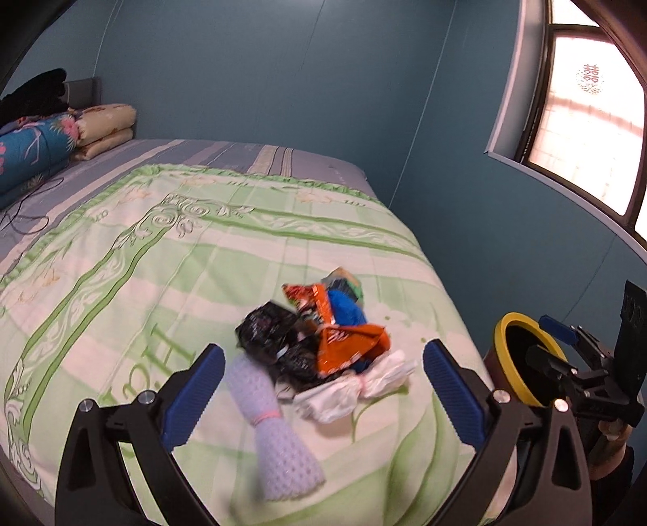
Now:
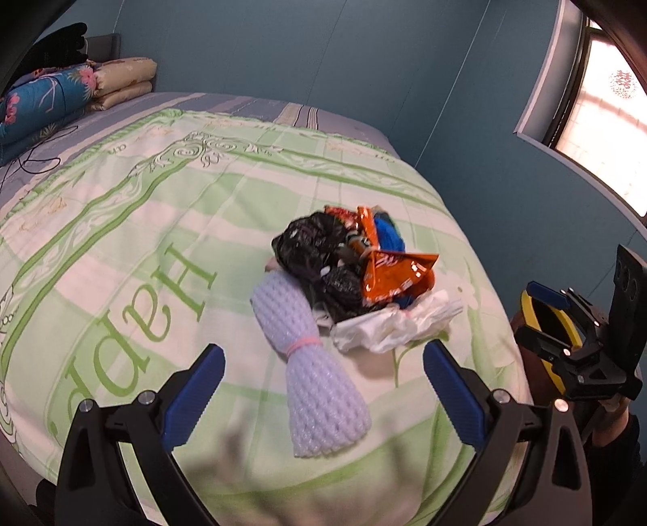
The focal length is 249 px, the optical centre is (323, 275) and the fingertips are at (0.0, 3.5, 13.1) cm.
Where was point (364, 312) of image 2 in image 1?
[320, 383]
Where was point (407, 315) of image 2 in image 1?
[361, 380]
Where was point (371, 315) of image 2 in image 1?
[326, 385]
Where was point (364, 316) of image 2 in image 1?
[319, 387]
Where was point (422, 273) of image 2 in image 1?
[372, 343]
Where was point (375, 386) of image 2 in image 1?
[333, 443]
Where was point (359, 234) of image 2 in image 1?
[312, 313]
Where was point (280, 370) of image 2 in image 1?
[251, 434]
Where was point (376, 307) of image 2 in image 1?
[330, 378]
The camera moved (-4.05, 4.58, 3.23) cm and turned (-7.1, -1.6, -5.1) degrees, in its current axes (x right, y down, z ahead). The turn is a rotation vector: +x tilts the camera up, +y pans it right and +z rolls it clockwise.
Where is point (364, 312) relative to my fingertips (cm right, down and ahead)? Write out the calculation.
Match in image 1: (320, 383)
Lens distortion: small
With the camera's turn undone = (320, 383) rotated by (7.1, 1.6, 5.1) degrees = (319, 348)
Shift in x = 319 - 364 = -45 px
Pixels from centre = 319 - 323 = -4 px
Depth = (focal length * move right - pixels from centre * move ahead) / shift = (249 * (-4.05) - (-4) * 3.23) / (-45) = (-1008.45 - (-12.92)) / (-45) = -995.53 / (-45) = 22.1 cm
Right of the camera ≈ 3.8 cm
Down from the camera ≈ 3.4 cm
Offset = (right, down, depth) - fingertips = (3.8, 3.4, 22.1) - (0.0, 3.5, 13.1) = (3.8, -0.1, 9.0) cm
Is that point where the fingertips would close? no
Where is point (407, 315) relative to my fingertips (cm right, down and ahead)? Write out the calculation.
Match in image 1: (361, 380)
Lens distortion: small
With the camera's turn undone = (361, 380) rotated by (7.1, 1.6, 5.1) degrees = (359, 349)
Shift in x = 359 - 407 = -48 px
Pixels from centre = 359 - 323 = 36 px
Depth = (focal length * move right - pixels from centre * move ahead) / shift = (249 * (-4.05) - 36 * 3.23) / (-48) = (-1008.45 - 116.28) / (-48) = -1124.73 / (-48) = 23.4 cm
Right of the camera ≈ 8.4 cm
Down from the camera ≈ 4.0 cm
Offset = (right, down, depth) - fingertips = (8.4, 4.0, 23.4) - (0.0, 3.5, 13.1) = (8.4, 0.5, 10.3) cm
Is that point where the fingertips would close? no
